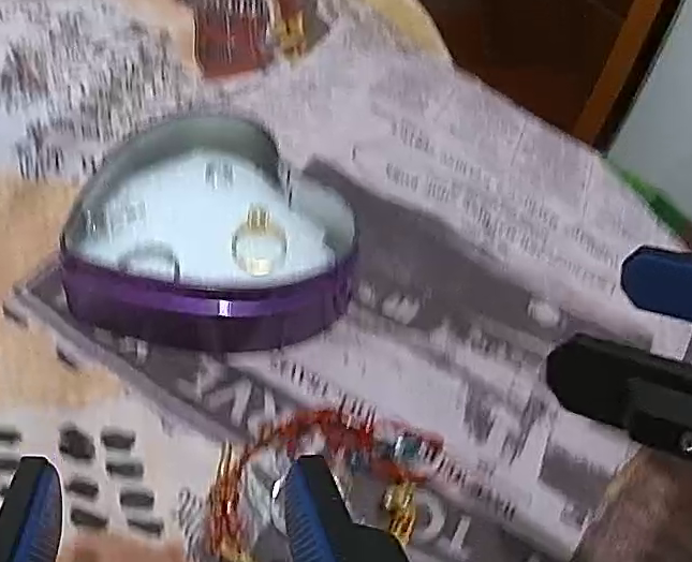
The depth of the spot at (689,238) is 348 millimeters.
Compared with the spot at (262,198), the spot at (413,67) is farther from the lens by 148 millimeters.
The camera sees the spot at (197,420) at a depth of 199 millimeters.
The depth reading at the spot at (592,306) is 268 millimeters.
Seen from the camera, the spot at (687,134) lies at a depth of 1138 millimeters.
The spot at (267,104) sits 321 millimeters from the camera.
